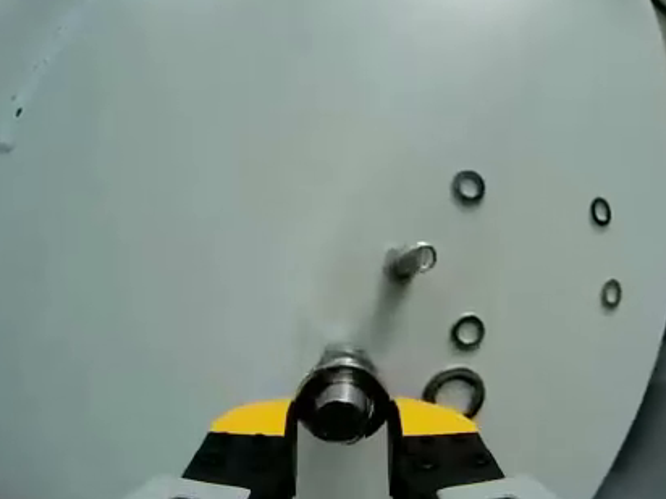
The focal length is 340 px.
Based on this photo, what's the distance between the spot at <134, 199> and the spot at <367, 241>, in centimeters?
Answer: That's roughly 14.8 cm.
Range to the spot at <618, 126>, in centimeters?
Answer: It's roughly 17.5 cm from the lens.
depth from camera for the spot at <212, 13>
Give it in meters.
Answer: The depth is 0.204 m.
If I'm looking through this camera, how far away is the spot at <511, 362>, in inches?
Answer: It's 6.6 in away.
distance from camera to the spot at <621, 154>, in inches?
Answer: The camera is 6.8 in from the spot at <621, 154>.
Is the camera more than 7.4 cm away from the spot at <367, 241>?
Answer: Yes
